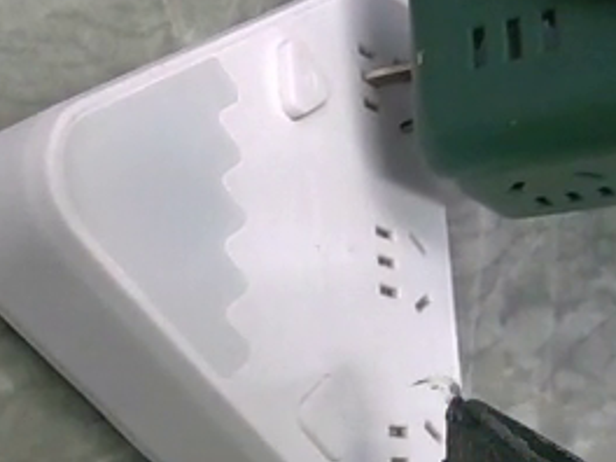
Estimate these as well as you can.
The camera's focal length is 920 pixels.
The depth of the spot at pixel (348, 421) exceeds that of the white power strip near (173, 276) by 1.0 in.
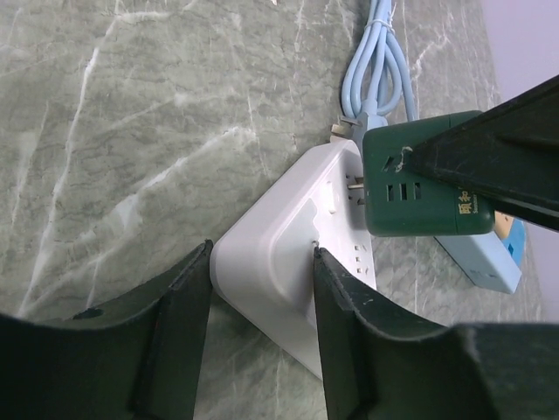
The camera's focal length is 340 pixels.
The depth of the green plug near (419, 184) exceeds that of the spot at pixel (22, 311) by 1.6 in.
